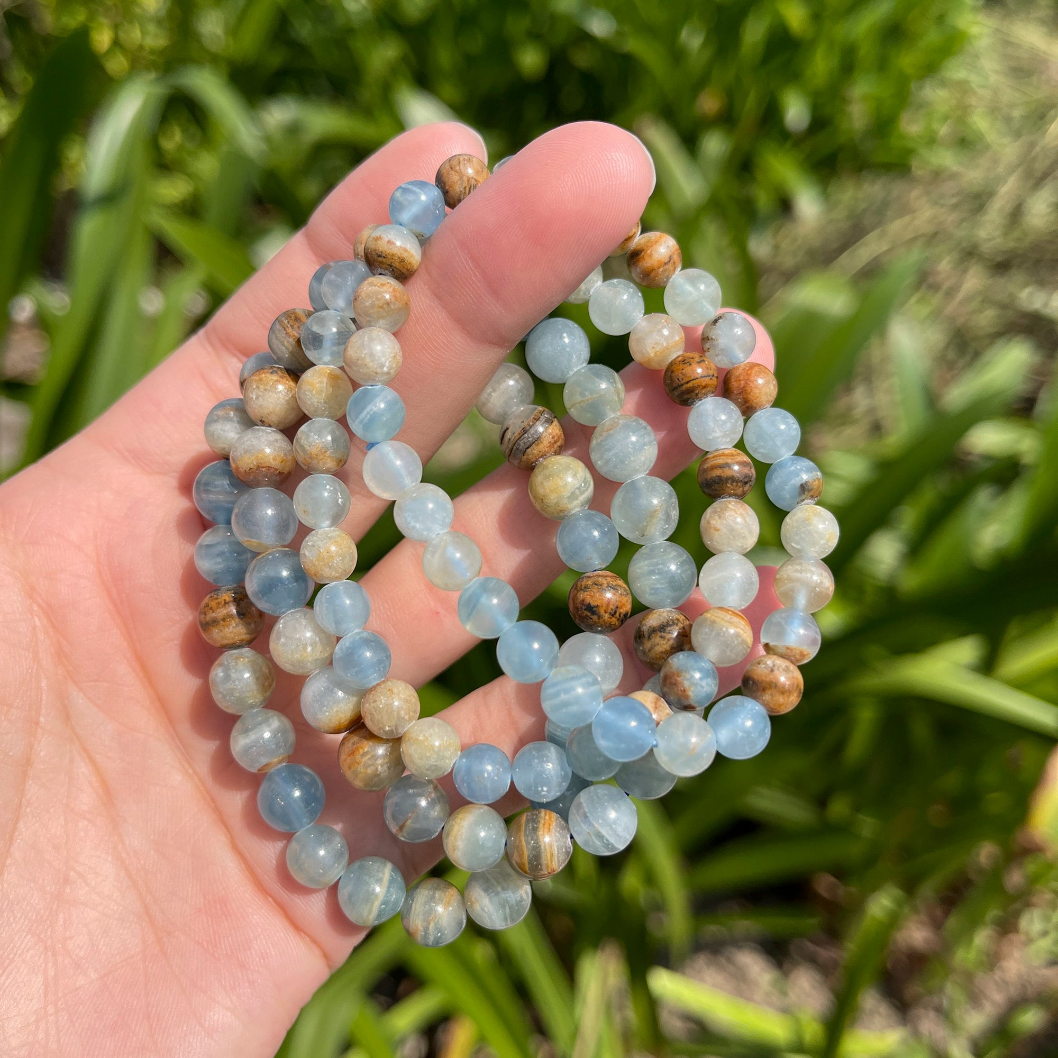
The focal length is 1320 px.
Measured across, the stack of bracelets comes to 8 cm.
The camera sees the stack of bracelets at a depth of 16 cm.
